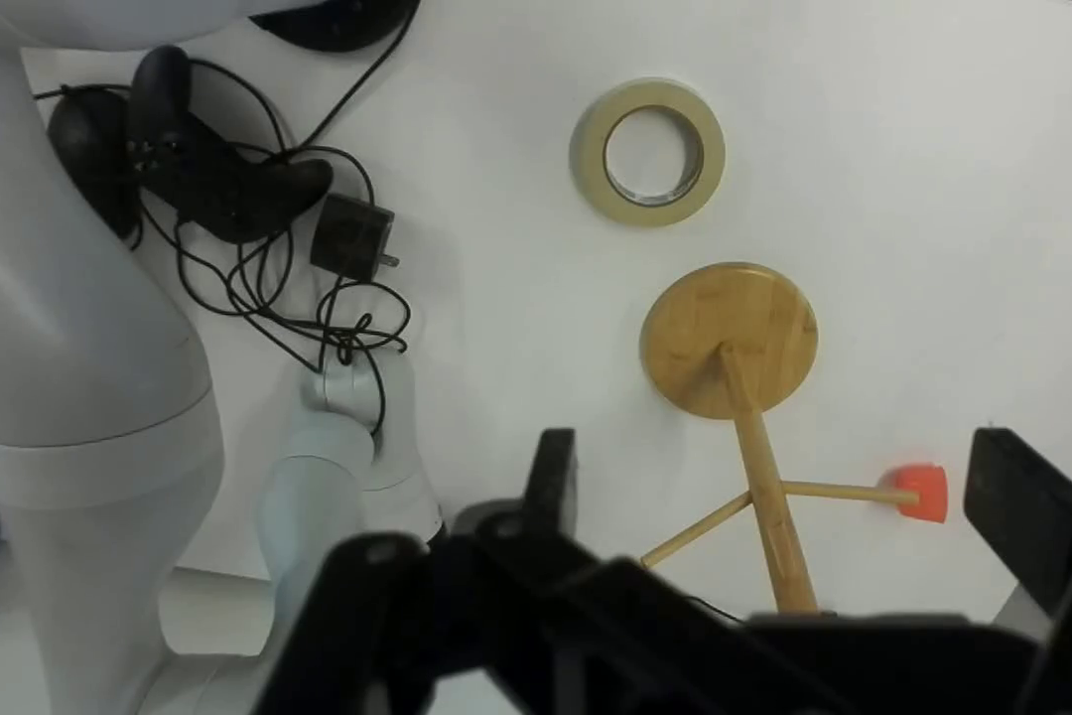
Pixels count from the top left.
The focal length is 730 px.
Two boxes are each made to snugly fit one item, the tape at 662,95 or the black plug at 353,226. Which box is made for the tape at 662,95, the smaller box or the bigger box?
the bigger box
If I put my fingers on the right side of the tape at 662,95, from the camera's view, are they between the tape at 662,95 and the black plug at 353,226?
no
If the image is covered over from the bottom upward, is the tape at 662,95 hidden before the black plug at 353,226?
no
Explaining to a person looking back at the camera: is the tape at 662,95 on their right or left relative to the black plug at 353,226?
left
Would a computed width ratio of the tape at 662,95 over the black plug at 353,226 above one be a mistake?
no
